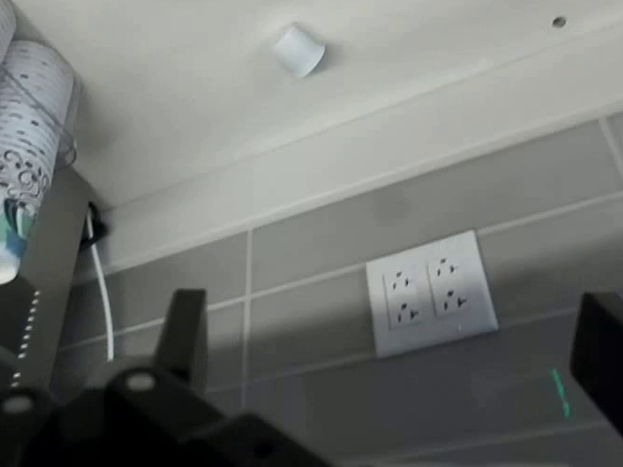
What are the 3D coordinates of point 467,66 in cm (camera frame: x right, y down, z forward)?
(17.4, -18.9, 79.2)

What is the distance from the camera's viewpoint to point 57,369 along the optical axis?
81.0 cm

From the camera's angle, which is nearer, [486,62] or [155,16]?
[155,16]

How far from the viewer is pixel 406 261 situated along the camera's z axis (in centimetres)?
71.8

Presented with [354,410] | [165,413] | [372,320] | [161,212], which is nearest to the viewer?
[165,413]

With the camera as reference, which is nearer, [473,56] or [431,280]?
[431,280]

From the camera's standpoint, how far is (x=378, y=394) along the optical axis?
0.64m

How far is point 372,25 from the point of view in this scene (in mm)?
740

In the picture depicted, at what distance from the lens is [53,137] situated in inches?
27.58

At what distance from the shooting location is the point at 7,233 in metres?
0.61

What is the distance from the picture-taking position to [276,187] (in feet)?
2.80

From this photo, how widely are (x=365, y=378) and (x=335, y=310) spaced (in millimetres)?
87

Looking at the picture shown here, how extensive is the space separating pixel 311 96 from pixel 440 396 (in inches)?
15.02

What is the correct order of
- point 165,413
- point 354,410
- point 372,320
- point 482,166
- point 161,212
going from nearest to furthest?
point 165,413 → point 354,410 → point 372,320 → point 482,166 → point 161,212

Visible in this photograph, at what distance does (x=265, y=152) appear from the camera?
35.30 inches

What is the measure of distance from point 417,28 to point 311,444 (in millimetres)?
444

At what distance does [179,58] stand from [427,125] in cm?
29.4

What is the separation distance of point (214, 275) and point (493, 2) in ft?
1.40

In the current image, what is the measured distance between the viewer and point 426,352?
0.65 metres

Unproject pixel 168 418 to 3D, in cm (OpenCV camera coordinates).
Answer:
(-2.2, 2.8, 10.3)

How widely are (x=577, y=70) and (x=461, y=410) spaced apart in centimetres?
39.8

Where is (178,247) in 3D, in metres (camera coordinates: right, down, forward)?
(-0.170, 0.017, 0.868)

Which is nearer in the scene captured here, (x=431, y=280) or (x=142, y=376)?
(x=142, y=376)
